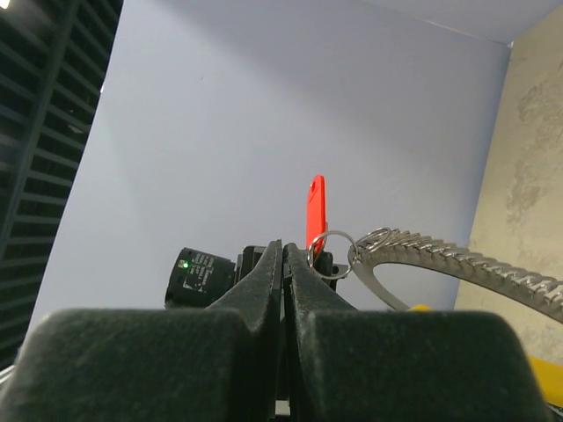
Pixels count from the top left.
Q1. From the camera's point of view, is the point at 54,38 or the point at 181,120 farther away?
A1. the point at 54,38

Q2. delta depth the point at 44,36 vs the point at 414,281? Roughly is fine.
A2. about 114 cm

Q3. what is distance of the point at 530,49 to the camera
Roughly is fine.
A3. about 74 cm

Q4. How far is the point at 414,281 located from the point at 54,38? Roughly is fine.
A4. about 240 cm

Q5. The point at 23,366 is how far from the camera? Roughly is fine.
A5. about 3 cm

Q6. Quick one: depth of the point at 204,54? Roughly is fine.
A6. about 80 cm

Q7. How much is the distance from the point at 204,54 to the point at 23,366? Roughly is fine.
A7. about 88 cm

